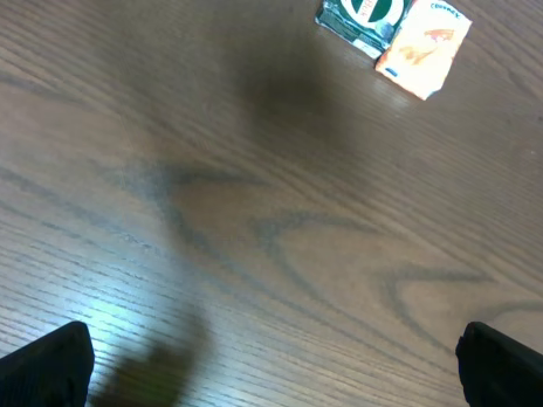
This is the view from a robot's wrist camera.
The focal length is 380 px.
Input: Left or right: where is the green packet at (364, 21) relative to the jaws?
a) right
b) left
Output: a) right
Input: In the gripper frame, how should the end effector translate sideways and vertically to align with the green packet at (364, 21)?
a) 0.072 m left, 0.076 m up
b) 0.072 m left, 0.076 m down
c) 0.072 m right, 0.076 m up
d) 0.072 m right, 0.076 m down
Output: c) 0.072 m right, 0.076 m up
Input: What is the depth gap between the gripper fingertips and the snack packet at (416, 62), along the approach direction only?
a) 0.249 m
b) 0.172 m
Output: a) 0.249 m
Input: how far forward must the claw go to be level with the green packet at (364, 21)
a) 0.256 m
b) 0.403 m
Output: a) 0.256 m
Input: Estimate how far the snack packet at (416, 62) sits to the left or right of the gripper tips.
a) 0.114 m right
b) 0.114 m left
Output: a) 0.114 m right
